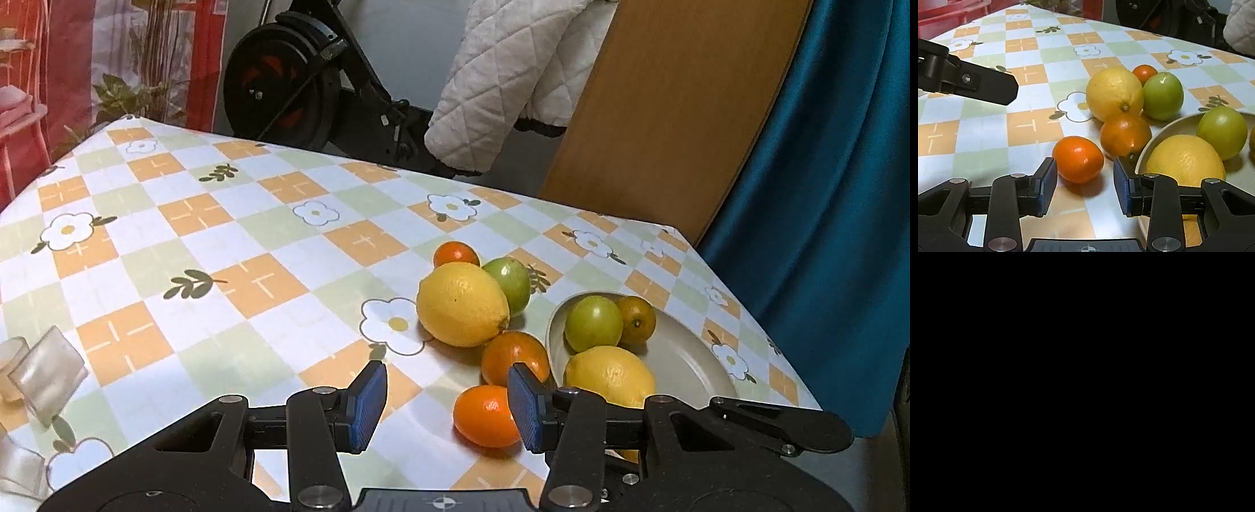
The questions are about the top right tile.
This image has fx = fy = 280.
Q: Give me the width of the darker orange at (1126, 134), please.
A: Approximately 0.042 metres.
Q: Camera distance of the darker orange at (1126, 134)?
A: Approximately 0.220 metres.
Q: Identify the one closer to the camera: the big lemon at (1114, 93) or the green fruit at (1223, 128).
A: The green fruit.
